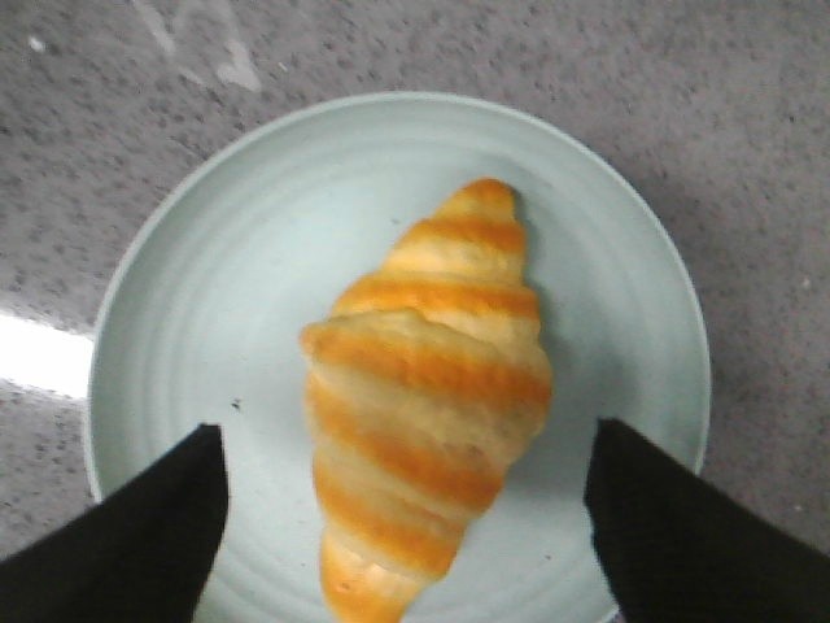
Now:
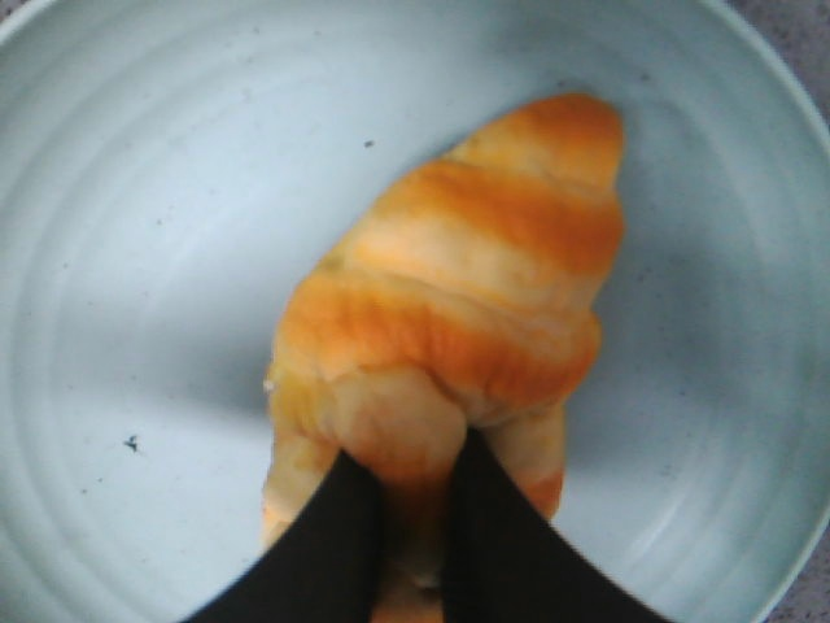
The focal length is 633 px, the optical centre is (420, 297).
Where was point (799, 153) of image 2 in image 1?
[630, 224]
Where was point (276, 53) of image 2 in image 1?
[348, 174]
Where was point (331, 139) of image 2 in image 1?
[374, 220]
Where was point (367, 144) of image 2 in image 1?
[394, 222]
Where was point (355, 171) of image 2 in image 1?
[387, 239]
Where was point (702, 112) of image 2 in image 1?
[578, 205]
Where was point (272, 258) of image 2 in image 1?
[335, 287]
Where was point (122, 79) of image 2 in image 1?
[269, 182]
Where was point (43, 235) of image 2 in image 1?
[211, 264]
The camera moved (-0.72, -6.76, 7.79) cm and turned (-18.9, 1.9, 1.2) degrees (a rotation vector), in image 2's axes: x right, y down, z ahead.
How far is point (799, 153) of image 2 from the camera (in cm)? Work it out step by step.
Match in image 1: (630, 224)
Lens distortion: small
Corrected for the turn = (630, 224) rotated by (18.9, -1.9, -1.2) degrees = (623, -7)
Disparity in x = 623 - 799 = -176 px
Pixels from centre = 623 - 420 = 203 px
Depth = (focal length × move right - pixels from centre × move ahead) / disparity = (633 × (-0.72) - 203 × 7.79) / (-176) = (-455.76 - 1581.37) / (-176) = -2037.13 / (-176) = 11.6 cm
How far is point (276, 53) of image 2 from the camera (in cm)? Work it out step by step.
Match in image 1: (348, 174)
Lens distortion: small
Corrected for the turn = (348, 174) rotated by (18.9, -1.9, -1.2) degrees = (310, -66)
Disparity in y = -66 - 53 = -119 px
Pixels from centre = -66 - 297 = -363 px
Depth = (focal length × move down - pixels from centre × move ahead) / disparity = (633 × (-6.76) - (-363) × 7.79) / (-119) = (-4279.08 - (-2827.77)) / (-119) = -1451.31 / (-119) = 12.2 cm
